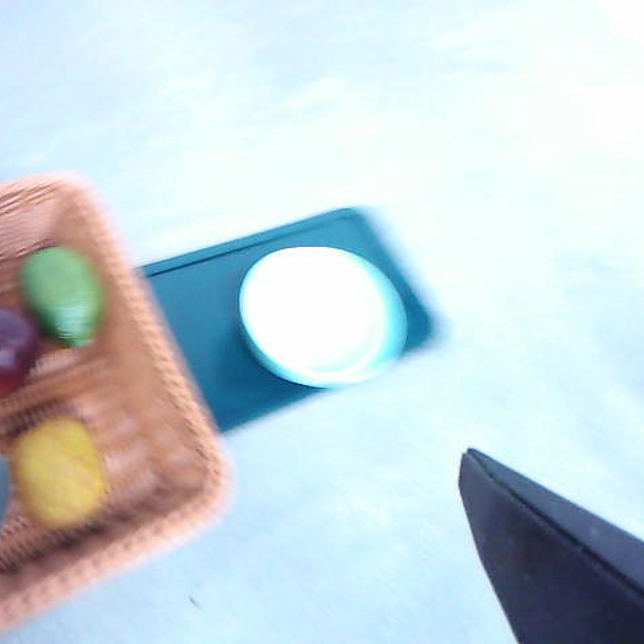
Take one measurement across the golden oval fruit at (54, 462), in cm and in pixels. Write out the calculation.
True span ≈ 6.9 cm
Opposite edges: (41, 423), (77, 526)
Span in pixels = √((77 - 41)² + (526 - 423)²) = 109 px
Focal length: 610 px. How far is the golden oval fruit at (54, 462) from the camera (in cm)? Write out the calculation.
Distance = focal length · true span / span in pixels = 610 · 6.9 / 109 = 38.6 cm
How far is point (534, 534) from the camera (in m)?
0.10
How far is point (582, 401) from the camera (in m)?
0.57
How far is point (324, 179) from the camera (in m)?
0.63
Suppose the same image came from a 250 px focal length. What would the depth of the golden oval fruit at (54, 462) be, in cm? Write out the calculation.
Distance = focal length · true span / span in pixels = 250 · 6.9 / 109 = 15.8 cm
